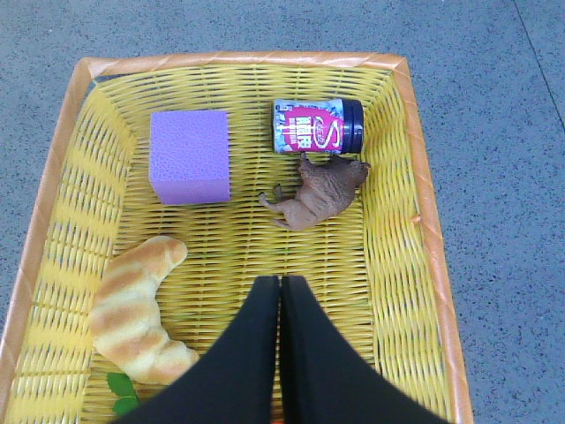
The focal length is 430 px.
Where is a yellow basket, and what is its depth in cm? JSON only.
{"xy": [372, 262], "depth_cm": 36.2}
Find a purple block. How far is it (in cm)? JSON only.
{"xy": [189, 156], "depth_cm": 33.9}
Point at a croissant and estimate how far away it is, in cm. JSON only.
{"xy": [132, 339], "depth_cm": 30.7}
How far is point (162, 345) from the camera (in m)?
0.313
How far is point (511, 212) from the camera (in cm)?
39.5
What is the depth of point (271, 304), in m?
0.095
